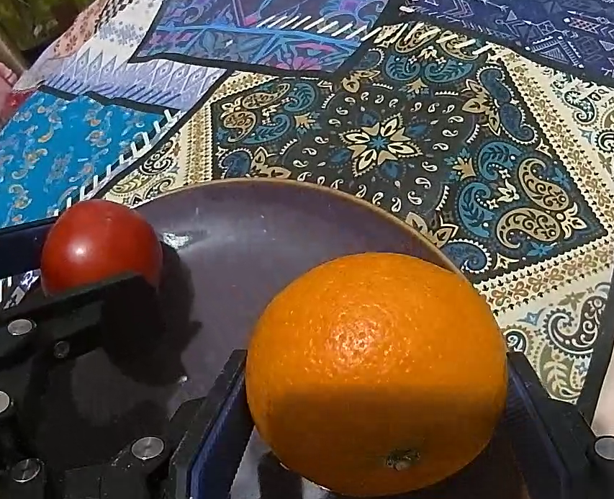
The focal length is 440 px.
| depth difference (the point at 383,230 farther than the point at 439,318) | 62 mm |
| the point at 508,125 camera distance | 181 mm |
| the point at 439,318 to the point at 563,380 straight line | 73 mm |
